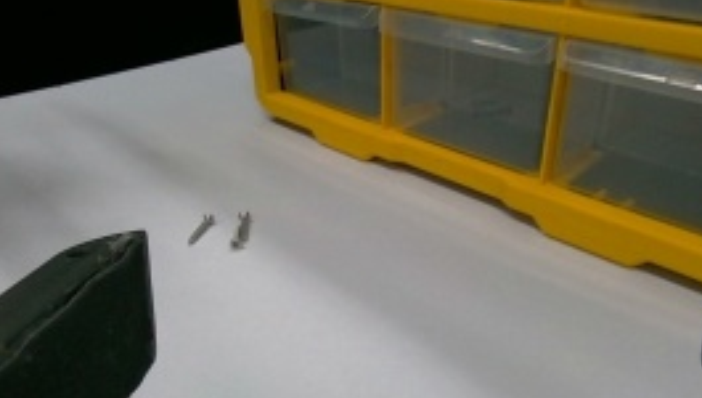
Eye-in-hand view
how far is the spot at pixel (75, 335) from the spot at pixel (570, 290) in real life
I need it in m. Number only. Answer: 0.245
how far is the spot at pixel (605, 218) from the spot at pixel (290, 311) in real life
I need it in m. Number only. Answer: 0.163
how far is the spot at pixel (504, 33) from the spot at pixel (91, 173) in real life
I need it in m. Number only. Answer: 0.293
